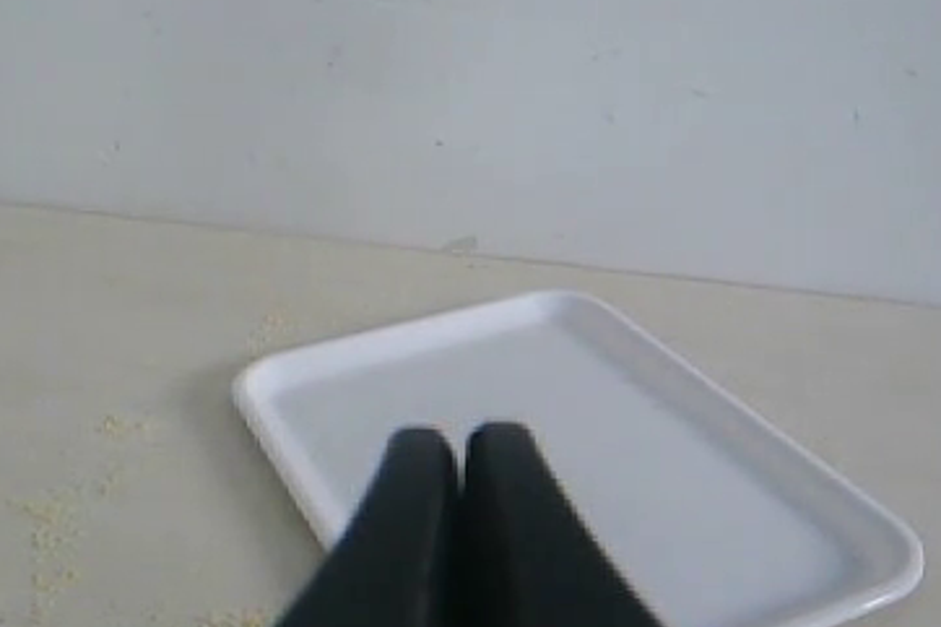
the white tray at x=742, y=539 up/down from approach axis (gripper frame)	Down: 22.7 cm
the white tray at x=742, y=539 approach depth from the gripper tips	30.5 cm
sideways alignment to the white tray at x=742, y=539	Right: 10.8 cm
